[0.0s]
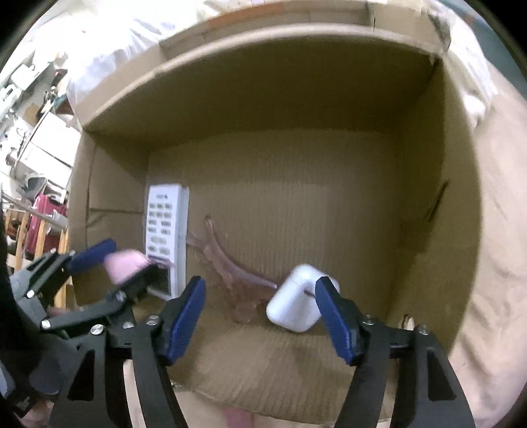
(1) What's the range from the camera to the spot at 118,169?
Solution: Approximately 0.178 m
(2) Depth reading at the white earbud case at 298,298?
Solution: Approximately 0.140 m
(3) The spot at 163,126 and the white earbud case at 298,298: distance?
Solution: Approximately 0.186 m
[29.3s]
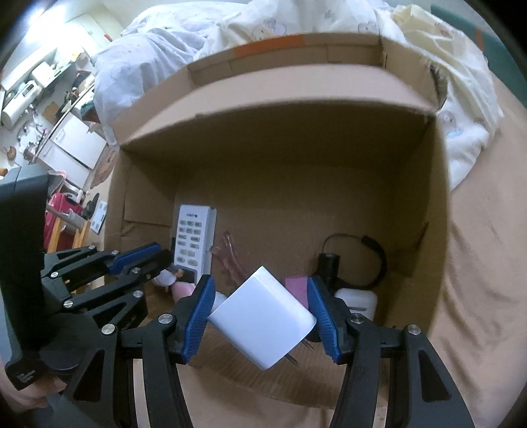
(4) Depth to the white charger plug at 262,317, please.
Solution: Approximately 0.090 m
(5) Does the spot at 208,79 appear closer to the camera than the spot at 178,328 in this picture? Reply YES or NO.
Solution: NO
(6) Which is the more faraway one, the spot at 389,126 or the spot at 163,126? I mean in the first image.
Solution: The spot at 163,126
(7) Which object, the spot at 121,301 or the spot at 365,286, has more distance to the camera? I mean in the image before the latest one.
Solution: The spot at 365,286
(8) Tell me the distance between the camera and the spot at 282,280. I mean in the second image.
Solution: Approximately 0.198 m
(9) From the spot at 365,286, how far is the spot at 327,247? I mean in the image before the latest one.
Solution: Approximately 0.047 m
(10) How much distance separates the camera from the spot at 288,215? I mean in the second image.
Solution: Approximately 0.202 m
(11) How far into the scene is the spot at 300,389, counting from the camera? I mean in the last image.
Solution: Approximately 0.104 m
